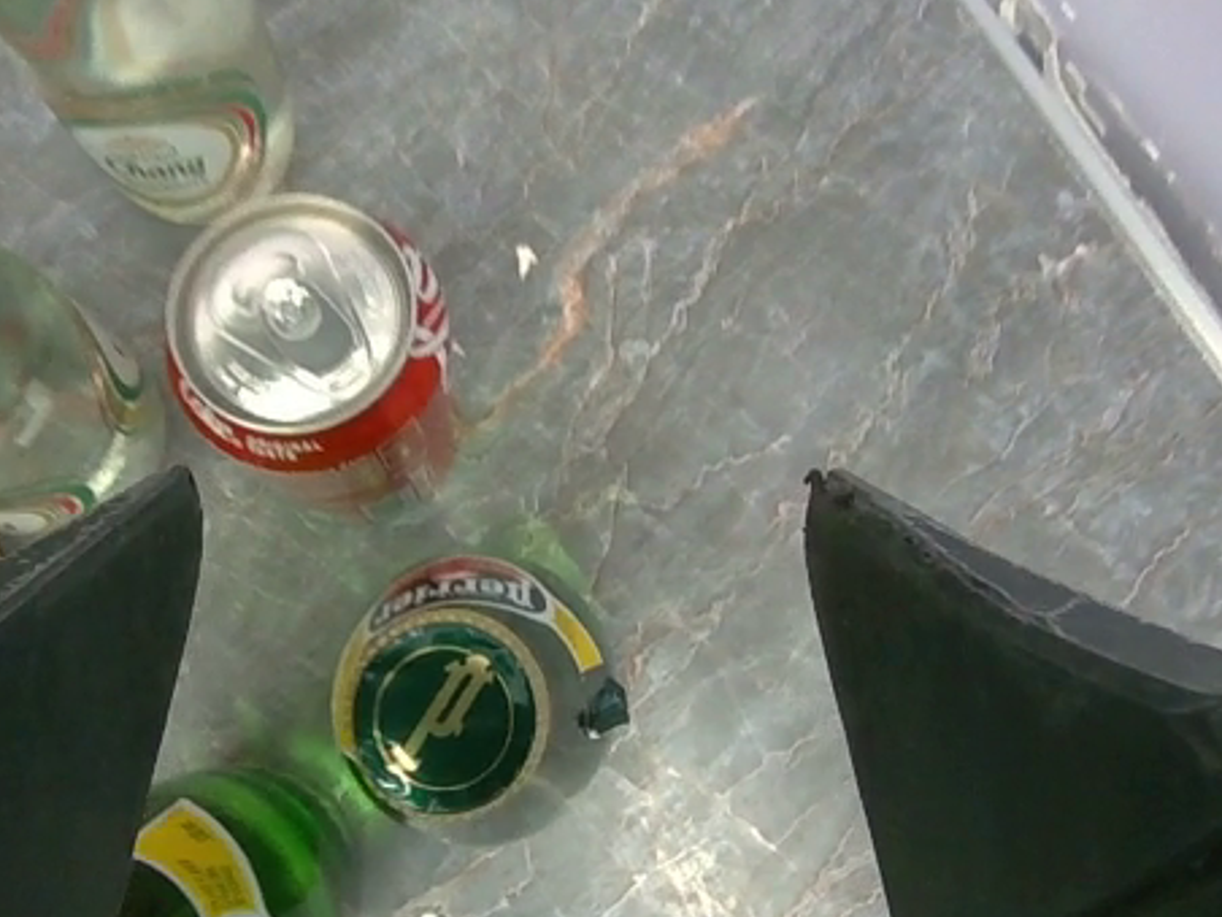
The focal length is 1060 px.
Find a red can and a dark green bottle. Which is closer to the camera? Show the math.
Red can: pixel (306, 315), depth ≈ 22.8 cm
Dark green bottle: pixel (239, 904), depth ≈ 20.2 cm
Compare the depths: 20.2 < 22.8
Answer: dark green bottle
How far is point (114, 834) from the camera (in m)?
0.118
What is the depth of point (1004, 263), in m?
0.353
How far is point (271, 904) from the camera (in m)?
0.213
